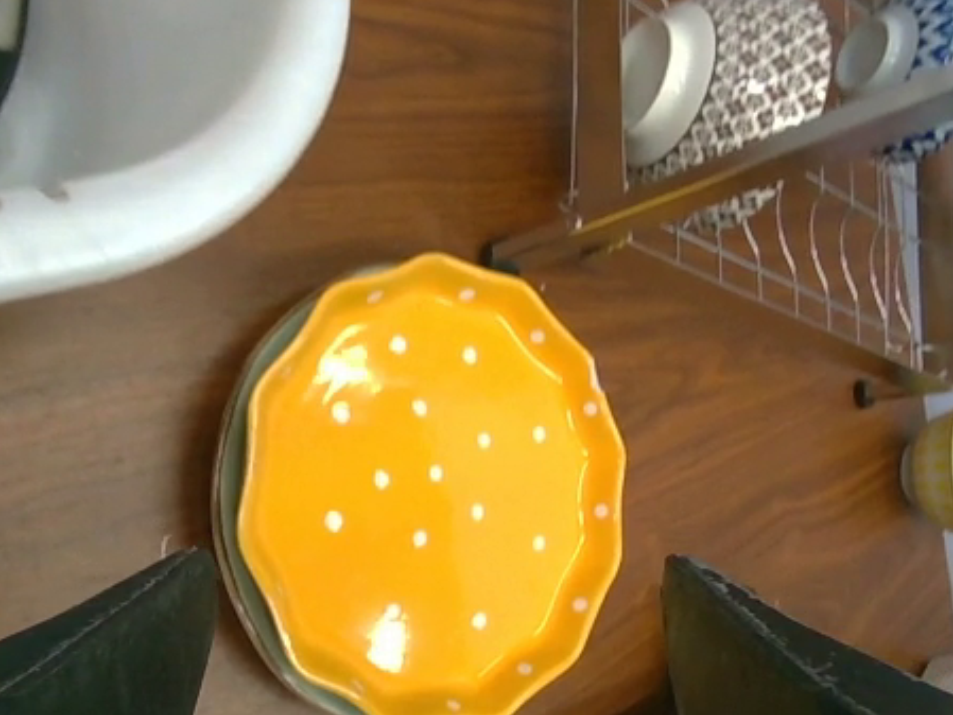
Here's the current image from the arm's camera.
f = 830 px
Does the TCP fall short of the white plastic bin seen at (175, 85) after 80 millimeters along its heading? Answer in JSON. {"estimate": true}
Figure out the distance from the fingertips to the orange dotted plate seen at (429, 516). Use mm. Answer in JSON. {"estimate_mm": 202}
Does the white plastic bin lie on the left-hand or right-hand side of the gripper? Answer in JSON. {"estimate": "left"}
